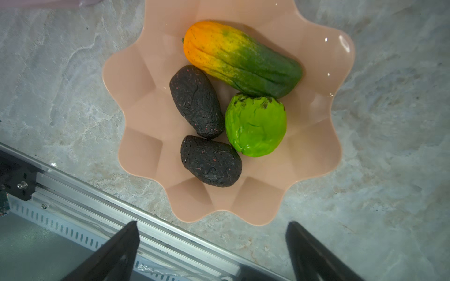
- On a centred gripper, which side is a bumper pad against the bowl at (139, 69) least needed, right or left?
- Right
- On which side should I place a label so it sits over the bowl at (139, 69), right or left?
- Left
